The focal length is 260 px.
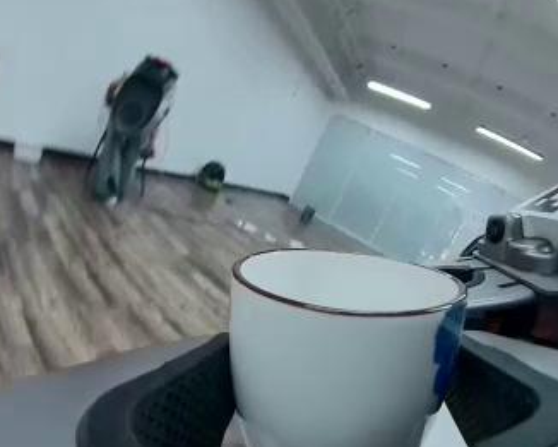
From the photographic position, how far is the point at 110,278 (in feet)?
4.517

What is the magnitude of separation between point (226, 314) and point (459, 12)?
4.453 m

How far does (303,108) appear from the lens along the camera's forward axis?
5.131 metres

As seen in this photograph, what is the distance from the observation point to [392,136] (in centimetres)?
514.6

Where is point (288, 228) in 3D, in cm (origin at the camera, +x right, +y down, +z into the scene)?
(13.8, 7.9, 394.7)

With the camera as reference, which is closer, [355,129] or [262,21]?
[262,21]

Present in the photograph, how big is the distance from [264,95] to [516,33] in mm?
3987

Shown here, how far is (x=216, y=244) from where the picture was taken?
240.9 cm

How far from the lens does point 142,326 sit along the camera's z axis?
1184mm

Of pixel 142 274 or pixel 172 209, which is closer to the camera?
pixel 142 274

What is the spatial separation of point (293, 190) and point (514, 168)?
5.069 meters

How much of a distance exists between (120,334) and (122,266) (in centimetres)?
55.3

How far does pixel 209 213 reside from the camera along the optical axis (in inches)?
123.04

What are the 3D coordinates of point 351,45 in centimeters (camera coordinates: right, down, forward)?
(116.2, -321.8, 392.4)

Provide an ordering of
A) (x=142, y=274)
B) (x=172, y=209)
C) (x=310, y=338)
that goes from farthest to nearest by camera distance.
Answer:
(x=172, y=209), (x=142, y=274), (x=310, y=338)

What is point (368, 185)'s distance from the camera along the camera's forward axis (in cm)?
535.2

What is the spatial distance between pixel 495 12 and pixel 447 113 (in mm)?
2900

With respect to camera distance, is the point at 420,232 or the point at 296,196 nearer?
the point at 420,232

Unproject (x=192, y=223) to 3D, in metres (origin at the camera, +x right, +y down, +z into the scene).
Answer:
(-0.858, 0.004, 2.615)

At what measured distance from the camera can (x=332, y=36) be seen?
397.0cm

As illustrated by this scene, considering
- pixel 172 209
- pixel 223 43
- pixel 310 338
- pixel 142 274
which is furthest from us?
pixel 223 43

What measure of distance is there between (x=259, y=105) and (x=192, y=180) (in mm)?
1674

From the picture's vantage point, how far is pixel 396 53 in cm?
424.0
